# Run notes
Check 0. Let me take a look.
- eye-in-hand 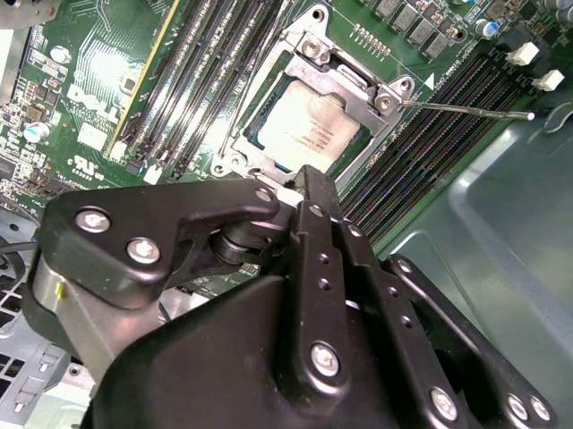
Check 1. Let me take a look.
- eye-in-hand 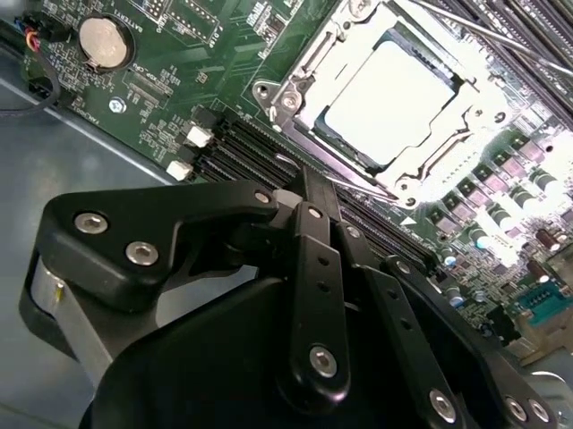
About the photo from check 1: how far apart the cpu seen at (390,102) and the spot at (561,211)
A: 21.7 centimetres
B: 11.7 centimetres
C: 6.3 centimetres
B
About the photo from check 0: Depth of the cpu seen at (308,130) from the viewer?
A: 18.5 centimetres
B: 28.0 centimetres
A
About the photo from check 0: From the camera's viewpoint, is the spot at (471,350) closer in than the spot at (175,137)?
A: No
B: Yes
B
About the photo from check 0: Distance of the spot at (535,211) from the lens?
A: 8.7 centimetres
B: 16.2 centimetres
B
